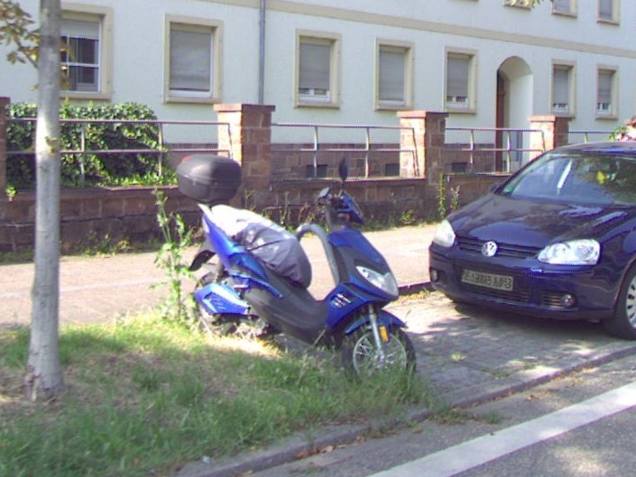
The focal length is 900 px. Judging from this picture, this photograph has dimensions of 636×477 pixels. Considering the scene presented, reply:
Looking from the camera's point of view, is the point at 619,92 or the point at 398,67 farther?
the point at 619,92

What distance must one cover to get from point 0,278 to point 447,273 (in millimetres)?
3866

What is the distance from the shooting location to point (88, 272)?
27.0 ft

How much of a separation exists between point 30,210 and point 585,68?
76.1 ft

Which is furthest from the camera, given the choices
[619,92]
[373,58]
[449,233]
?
[619,92]

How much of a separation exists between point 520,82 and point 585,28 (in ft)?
11.4

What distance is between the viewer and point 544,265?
7.23 m

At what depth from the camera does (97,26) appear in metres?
16.1

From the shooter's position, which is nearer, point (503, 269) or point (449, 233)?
point (503, 269)

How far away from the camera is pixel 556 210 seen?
7608 mm

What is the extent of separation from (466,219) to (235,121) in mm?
4064

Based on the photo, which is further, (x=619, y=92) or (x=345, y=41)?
(x=619, y=92)

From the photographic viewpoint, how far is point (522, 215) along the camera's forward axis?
7633 millimetres

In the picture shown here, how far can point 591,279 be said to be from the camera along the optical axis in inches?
278

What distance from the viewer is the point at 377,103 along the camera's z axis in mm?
21684

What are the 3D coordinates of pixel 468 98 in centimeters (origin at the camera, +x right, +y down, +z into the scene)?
(405, -366, 2469)

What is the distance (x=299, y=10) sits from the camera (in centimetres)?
1960

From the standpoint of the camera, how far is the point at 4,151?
28.2 feet

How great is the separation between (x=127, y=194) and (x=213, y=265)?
371cm

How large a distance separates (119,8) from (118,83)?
137 cm

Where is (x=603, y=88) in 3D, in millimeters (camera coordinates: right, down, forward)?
(9094, -4685, 29765)

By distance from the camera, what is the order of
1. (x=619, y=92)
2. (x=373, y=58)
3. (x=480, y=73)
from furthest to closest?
(x=619, y=92)
(x=480, y=73)
(x=373, y=58)

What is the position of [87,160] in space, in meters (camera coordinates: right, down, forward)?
(-2.61, -0.84, 9.89)
